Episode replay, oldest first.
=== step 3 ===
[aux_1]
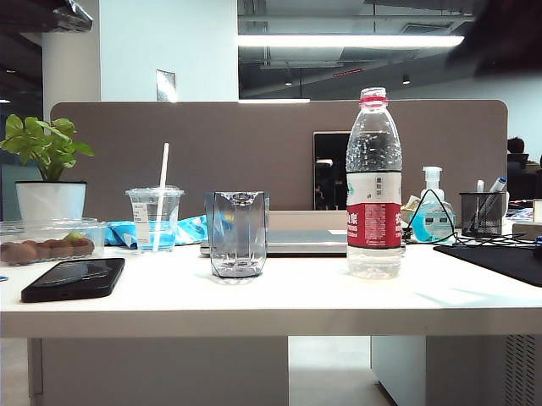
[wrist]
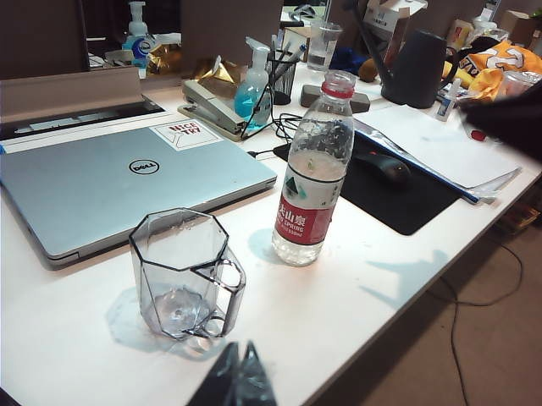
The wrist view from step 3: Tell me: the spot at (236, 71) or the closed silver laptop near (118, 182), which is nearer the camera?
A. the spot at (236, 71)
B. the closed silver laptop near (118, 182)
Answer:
B. the closed silver laptop near (118, 182)
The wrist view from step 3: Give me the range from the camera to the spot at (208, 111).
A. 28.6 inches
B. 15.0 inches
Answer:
A. 28.6 inches
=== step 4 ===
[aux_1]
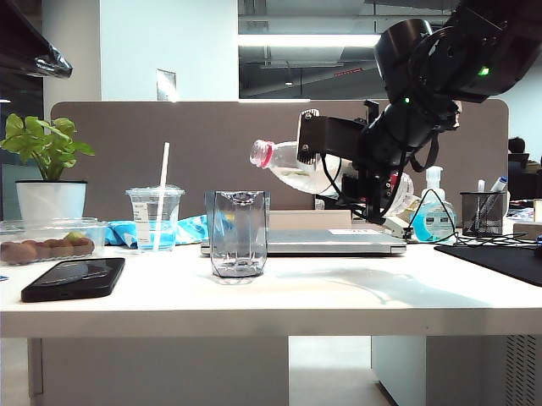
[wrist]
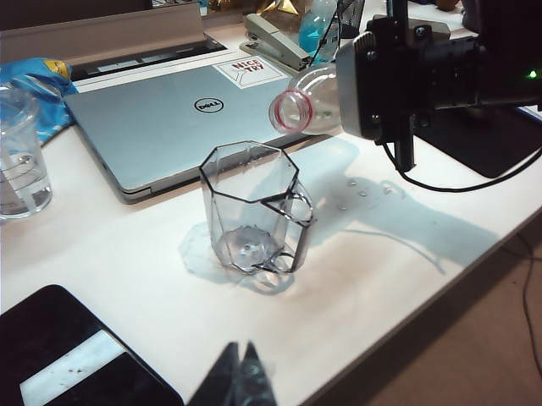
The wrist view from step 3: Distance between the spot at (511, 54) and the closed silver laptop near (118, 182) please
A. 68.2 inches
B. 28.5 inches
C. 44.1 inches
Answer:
C. 44.1 inches
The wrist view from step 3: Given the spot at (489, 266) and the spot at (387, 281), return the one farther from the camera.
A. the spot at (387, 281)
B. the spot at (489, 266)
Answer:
B. the spot at (489, 266)
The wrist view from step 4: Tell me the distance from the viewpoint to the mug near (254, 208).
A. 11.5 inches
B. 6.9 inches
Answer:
A. 11.5 inches
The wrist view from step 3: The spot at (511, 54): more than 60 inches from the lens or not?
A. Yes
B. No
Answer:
B. No
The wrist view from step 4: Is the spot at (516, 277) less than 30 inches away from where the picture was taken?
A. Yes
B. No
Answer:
B. No
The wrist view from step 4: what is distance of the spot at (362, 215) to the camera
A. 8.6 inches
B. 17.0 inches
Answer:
B. 17.0 inches
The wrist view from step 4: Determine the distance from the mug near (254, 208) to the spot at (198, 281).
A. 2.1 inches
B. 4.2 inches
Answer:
B. 4.2 inches
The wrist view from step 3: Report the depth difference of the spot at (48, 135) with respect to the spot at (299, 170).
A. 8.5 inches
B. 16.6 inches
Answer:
A. 8.5 inches
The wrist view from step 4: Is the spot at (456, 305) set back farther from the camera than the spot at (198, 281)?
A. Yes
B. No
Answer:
A. Yes
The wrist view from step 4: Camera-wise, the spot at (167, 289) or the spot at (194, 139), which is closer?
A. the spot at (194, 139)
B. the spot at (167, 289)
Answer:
B. the spot at (167, 289)
